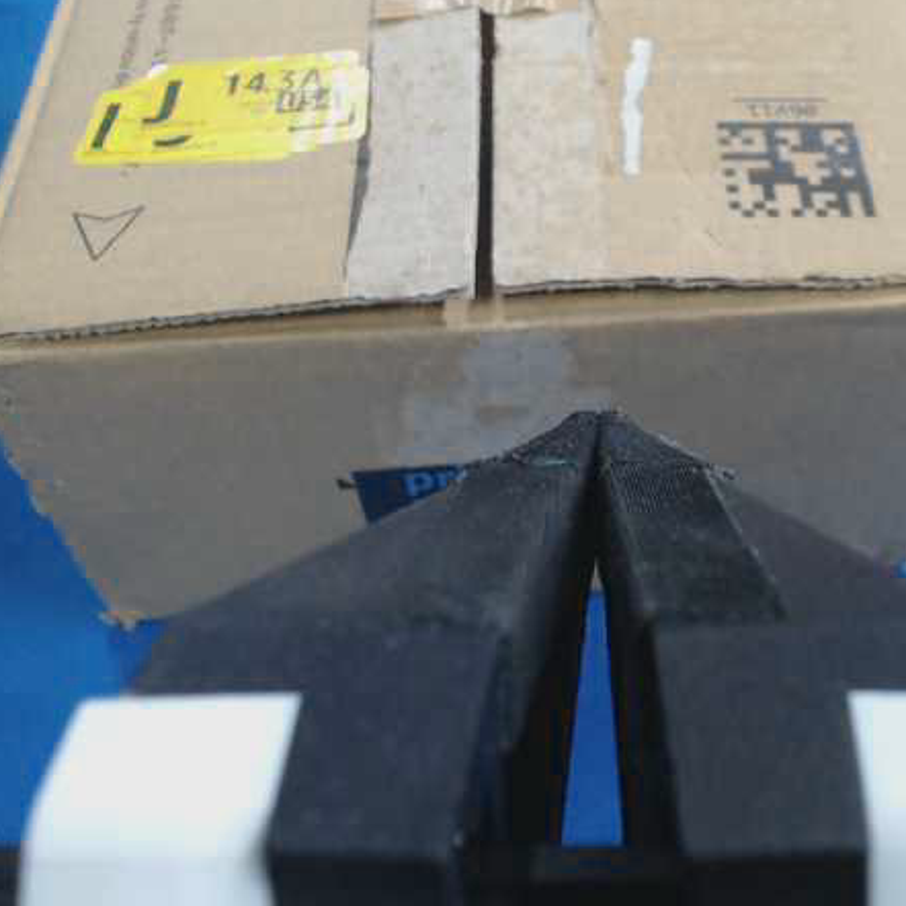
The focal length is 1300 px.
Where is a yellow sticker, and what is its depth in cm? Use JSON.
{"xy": [275, 107], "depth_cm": 27.7}
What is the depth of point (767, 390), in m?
0.264
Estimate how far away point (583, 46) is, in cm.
29.2
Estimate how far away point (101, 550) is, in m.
0.295
